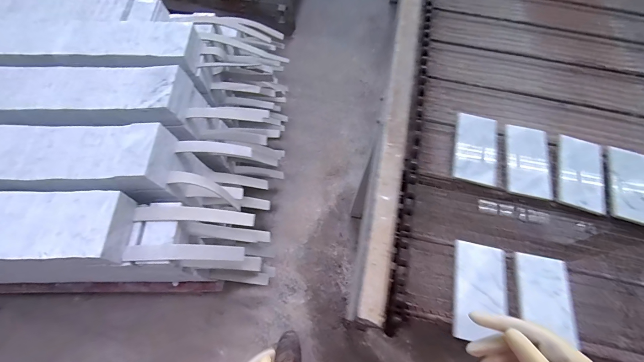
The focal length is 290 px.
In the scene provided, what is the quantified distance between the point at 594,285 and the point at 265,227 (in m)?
1.088

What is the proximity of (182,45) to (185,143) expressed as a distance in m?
0.337

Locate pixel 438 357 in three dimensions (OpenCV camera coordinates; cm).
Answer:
(43.6, 66.2, 108.2)

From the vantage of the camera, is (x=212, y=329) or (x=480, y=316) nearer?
(x=480, y=316)

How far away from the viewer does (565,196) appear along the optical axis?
57.5cm

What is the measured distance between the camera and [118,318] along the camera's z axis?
113.3cm

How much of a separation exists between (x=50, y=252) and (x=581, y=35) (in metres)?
1.678

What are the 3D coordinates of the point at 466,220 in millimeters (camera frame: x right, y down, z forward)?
(278, 75, 555)

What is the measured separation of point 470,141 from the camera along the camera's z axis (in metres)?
0.611

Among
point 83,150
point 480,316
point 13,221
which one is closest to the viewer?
point 480,316

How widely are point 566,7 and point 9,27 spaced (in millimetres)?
2192

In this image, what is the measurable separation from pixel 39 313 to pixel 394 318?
1.431 metres

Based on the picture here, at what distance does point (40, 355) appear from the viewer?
111.0cm

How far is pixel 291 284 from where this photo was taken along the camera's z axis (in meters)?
1.212

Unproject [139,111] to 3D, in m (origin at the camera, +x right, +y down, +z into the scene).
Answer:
(-0.512, -0.194, 0.809)

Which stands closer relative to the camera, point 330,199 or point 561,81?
point 561,81

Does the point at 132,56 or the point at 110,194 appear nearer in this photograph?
the point at 110,194

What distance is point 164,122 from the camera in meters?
0.821

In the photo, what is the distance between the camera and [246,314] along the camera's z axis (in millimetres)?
1154

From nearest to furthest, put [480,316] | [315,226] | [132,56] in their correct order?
[480,316], [132,56], [315,226]

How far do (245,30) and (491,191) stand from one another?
1.174 metres

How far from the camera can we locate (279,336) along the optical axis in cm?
112.8

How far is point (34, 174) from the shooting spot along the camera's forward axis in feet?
2.324
